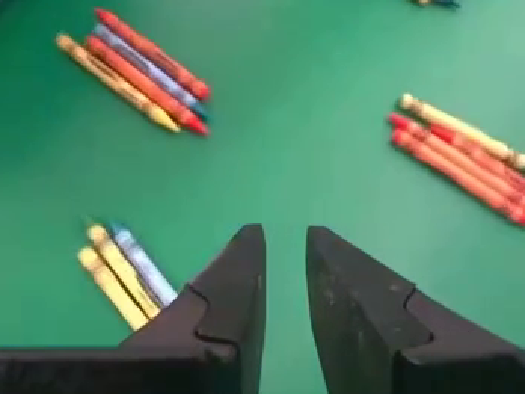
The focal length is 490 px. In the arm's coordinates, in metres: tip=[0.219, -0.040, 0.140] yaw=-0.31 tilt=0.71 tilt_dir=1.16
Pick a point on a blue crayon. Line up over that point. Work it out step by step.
Blue crayon: at (103, 30)
Spot straight below the gripper: (240, 300)
Gap right in the image: about -0.083 m
Gap up in the image: about 0.158 m
Image right, in the arm's axes = (cos(yaw), sin(yaw)) = (cos(-0.31), sin(-0.31)) = (0.952, -0.305)
Image up, in the arm's axes = (-sin(yaw), cos(yaw)) = (0.305, 0.952)
Move = gap right * image right + gap up * image up = -0.083 * (0.952, -0.305) + 0.158 * (0.305, 0.952) = (-0.031, 0.176) m
New position = tip + move = (0.219, -0.040) + (-0.031, 0.176) = (0.188, 0.136) m
Length of the move = sqrt((-0.031)^2 + 0.176^2) = 0.179 m
Lined up before moving (within 0.02 m)? 0.179 >= 0.02, so no
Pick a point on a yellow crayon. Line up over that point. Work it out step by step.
Yellow crayon: at (73, 49)
Spot straight below the gripper: (240, 300)
Gap right in the image: about -0.100 m
Gap up in the image: about 0.144 m
Image right, in the arm's axes = (cos(yaw), sin(yaw)) = (cos(-0.31), sin(-0.31)) = (0.952, -0.305)
Image up, in the arm's axes = (-sin(yaw), cos(yaw)) = (0.305, 0.952)
Move = gap right * image right + gap up * image up = -0.100 * (0.952, -0.305) + 0.144 * (0.305, 0.952) = (-0.051, 0.168) m
New position = tip + move = (0.219, -0.040) + (-0.051, 0.168) = (0.168, 0.128) m
Length of the move = sqrt((-0.051)^2 + 0.168^2) = 0.176 m
Lined up before moving (within 0.02 m)? 0.176 >= 0.02, so no
